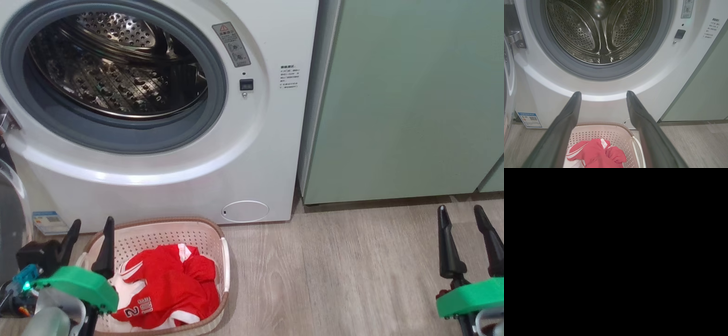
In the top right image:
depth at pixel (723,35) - 13.2 in
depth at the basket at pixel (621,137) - 18.2 in
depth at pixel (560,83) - 14.5 in
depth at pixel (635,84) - 16.1 in
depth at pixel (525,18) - 9.6 in
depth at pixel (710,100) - 21.0 in
